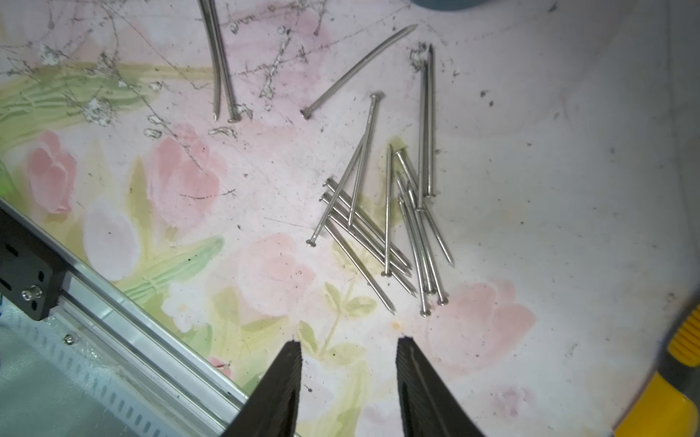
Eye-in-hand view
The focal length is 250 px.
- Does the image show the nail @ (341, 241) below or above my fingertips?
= above
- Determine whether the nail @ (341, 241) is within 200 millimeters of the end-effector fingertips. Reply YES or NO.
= YES
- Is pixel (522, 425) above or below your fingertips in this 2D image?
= below
